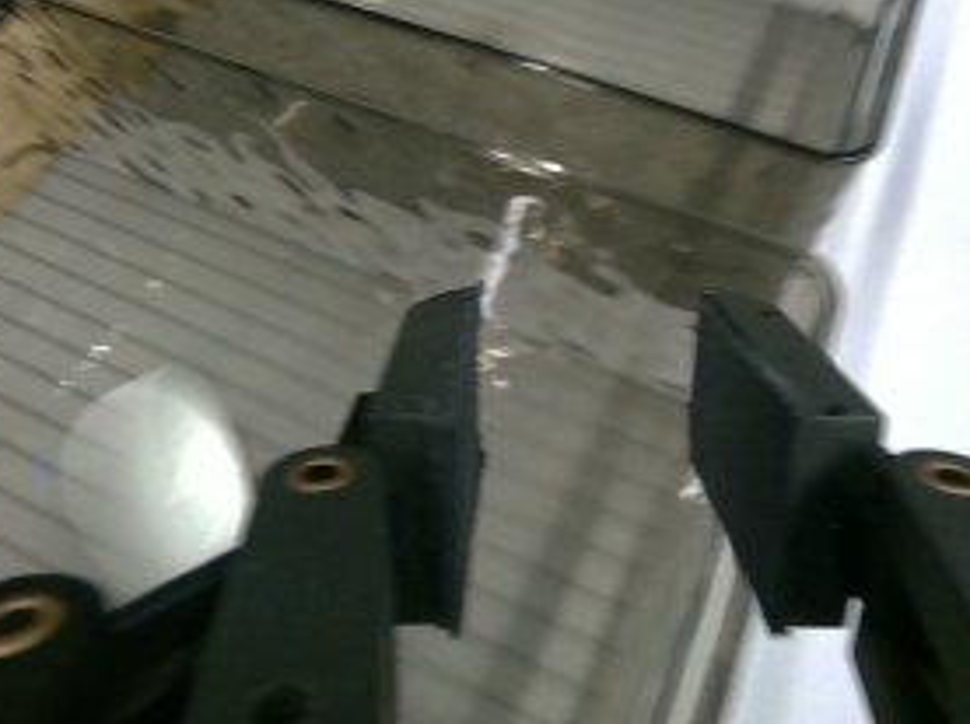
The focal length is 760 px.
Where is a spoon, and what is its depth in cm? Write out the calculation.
Position in the image: (155, 456)
Endpoints: (70, 519), (232, 438)
Size in the image = sqrt((232 - 70)**2 + (519 - 438)**2) = 181 px
True size ~ 4.5 cm
Distance = focal length * true size / size in the image = 760 * 4.5 / 181 = 18.9 cm
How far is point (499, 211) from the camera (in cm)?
17.9
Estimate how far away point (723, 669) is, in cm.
17.6
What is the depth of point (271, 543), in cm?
6.1
